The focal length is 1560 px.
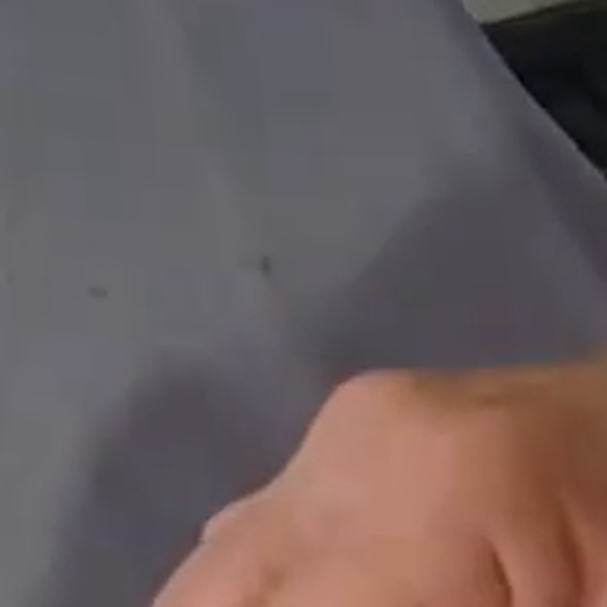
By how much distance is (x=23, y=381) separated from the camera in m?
0.37

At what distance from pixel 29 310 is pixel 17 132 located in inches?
3.34

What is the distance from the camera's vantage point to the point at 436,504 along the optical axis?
21.3 cm

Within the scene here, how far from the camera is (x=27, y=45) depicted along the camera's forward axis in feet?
1.55

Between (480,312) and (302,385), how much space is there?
54 mm

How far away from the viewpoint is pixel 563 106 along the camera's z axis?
59.2 cm

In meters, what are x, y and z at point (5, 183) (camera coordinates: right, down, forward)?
(-0.084, -0.034, 0.437)

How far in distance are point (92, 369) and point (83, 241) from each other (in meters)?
0.05

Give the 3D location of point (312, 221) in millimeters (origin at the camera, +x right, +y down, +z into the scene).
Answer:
(2, -21, 411)

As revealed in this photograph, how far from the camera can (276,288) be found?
394 millimetres

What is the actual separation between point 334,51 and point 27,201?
0.340 feet

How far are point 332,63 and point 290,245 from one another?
8.3cm

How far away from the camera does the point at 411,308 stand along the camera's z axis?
1.290 feet

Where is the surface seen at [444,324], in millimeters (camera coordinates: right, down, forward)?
(34, 5, 391)

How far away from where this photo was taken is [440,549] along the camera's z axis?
0.21 metres

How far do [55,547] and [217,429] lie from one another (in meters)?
0.05

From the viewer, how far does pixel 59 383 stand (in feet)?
1.22

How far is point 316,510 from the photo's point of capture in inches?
8.91
